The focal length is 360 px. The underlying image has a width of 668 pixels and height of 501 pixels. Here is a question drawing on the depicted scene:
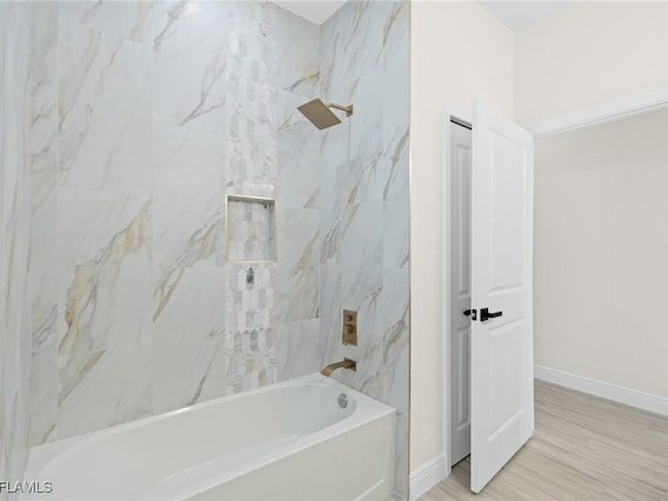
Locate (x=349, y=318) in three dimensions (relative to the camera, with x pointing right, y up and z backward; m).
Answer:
(0.10, -0.42, -2.22)

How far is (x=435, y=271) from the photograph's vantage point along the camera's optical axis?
198cm

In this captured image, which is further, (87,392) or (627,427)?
(627,427)

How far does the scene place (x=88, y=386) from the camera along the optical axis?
170cm

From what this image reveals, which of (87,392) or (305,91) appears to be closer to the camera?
(87,392)

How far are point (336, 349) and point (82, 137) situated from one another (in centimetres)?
178

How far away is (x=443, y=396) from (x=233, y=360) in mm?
1230

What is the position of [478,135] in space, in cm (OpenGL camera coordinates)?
(75, 59, -182)

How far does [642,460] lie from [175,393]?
2.74 metres

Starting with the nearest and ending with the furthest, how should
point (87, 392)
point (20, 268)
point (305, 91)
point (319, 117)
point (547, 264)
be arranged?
point (20, 268)
point (87, 392)
point (319, 117)
point (305, 91)
point (547, 264)

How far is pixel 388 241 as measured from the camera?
1.96 meters

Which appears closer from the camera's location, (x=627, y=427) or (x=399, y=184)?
(x=399, y=184)

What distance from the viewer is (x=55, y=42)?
1622 millimetres

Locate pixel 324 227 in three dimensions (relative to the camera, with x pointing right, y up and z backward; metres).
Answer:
(-0.06, 0.16, -2.45)

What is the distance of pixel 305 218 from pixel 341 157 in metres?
0.47

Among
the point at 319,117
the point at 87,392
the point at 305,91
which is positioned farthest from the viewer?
the point at 305,91

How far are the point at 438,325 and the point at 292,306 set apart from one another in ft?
3.10

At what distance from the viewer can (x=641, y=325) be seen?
2.83 meters

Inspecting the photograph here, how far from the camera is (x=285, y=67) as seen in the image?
2.34 meters

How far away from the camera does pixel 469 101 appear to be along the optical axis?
2184 millimetres

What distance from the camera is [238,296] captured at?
2.14 meters

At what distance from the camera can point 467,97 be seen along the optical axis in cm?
216

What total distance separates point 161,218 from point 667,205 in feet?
11.9
